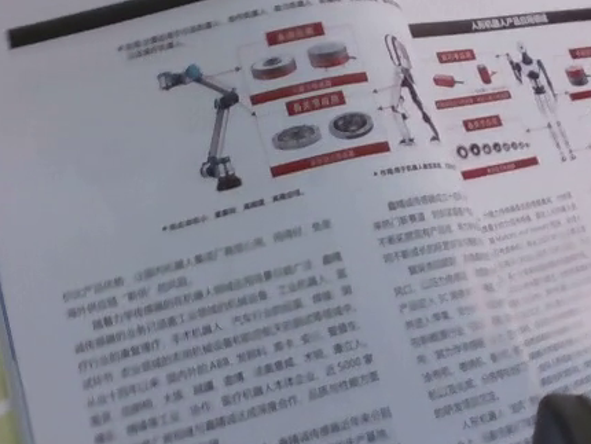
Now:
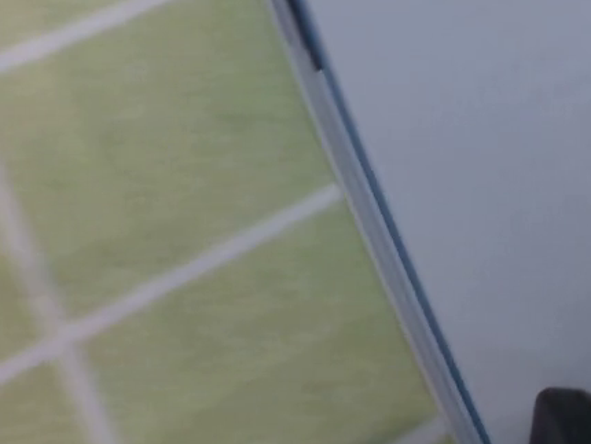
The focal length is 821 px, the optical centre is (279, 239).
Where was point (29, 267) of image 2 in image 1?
out of view
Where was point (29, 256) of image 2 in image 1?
out of view
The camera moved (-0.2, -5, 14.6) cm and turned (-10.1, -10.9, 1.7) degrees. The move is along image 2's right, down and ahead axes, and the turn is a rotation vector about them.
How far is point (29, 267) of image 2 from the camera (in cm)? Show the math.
Same point in image 1: out of view, so can't triangulate
Estimated depth ≈ 11.7 cm
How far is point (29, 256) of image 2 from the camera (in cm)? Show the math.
Same point in image 1: out of view, so can't triangulate
Estimated depth ≈ 11.7 cm
